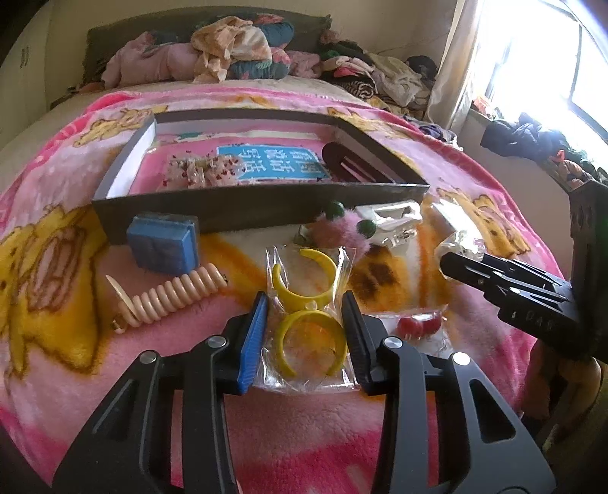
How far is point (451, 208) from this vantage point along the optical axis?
0.243 m

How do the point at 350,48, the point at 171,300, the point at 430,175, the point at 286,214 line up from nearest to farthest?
the point at 171,300, the point at 286,214, the point at 430,175, the point at 350,48

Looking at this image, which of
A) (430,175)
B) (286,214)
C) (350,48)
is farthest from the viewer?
(350,48)

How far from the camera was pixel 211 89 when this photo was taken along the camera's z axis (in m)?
0.515

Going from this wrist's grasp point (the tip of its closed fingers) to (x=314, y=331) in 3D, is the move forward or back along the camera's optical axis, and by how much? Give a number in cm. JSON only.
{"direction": "back", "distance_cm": 2.9}

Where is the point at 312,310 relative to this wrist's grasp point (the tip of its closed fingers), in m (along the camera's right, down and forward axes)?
(0.004, -0.004, -0.027)

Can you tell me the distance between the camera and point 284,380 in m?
0.090

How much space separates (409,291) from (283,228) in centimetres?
10.9

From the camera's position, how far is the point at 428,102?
1.389m

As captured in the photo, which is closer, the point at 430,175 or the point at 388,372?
the point at 388,372

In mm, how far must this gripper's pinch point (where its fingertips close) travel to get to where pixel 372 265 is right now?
68

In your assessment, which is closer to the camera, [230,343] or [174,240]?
[230,343]

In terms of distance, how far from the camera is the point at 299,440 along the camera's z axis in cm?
8.3

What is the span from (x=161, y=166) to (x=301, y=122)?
228 mm

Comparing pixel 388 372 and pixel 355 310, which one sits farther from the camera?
pixel 355 310

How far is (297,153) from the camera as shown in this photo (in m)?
0.279

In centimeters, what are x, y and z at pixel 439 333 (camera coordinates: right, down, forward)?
(9.3, 6.2, 13.1)

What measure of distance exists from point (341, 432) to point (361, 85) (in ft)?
5.681

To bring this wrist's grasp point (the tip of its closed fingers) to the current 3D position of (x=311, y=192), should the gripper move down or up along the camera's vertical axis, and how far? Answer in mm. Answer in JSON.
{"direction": "up", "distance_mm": 70}

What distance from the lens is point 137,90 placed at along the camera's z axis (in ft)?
2.265

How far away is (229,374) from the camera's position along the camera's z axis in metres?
0.063

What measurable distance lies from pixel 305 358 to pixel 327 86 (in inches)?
52.43

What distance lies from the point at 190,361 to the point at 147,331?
6.5 cm

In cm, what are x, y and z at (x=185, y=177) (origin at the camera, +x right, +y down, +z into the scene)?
(-9.0, -5.0, 15.9)

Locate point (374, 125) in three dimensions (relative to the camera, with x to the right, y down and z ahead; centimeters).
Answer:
(17.8, -29.1, 51.8)

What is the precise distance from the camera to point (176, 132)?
277 millimetres

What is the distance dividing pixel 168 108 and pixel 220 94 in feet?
0.450
